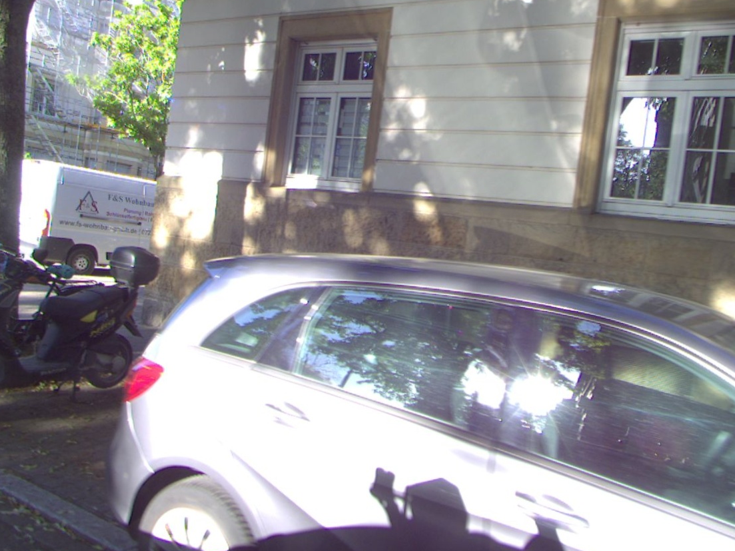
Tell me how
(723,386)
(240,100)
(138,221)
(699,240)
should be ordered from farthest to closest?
(138,221) > (240,100) > (699,240) > (723,386)

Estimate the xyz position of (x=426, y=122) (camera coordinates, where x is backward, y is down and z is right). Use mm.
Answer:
(-6899, -1544, 625)

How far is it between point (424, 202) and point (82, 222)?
10967 mm

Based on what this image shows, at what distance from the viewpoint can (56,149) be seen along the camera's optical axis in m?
31.3

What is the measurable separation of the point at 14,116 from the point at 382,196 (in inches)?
143

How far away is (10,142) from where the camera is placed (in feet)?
19.9

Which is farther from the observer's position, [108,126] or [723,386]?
[108,126]

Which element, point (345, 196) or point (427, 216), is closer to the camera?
point (427, 216)

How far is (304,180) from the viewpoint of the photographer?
7.99 meters

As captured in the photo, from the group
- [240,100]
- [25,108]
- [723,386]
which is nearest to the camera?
[723,386]

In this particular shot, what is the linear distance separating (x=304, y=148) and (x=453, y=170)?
7.15 feet

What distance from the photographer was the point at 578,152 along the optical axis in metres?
6.10

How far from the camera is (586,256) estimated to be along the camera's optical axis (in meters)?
6.00

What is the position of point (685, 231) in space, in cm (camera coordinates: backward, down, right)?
(-557, -36, 269)

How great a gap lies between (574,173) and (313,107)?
338cm

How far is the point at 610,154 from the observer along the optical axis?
6.16 m

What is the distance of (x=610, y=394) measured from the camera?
10.1ft

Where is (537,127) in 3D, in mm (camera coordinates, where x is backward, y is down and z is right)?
(-6313, -1369, 1635)

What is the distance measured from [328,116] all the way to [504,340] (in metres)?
6.16

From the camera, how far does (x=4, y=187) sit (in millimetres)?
6064

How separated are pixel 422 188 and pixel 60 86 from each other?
2968cm

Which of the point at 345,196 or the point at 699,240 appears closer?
the point at 699,240

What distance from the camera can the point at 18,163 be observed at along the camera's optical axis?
618 centimetres
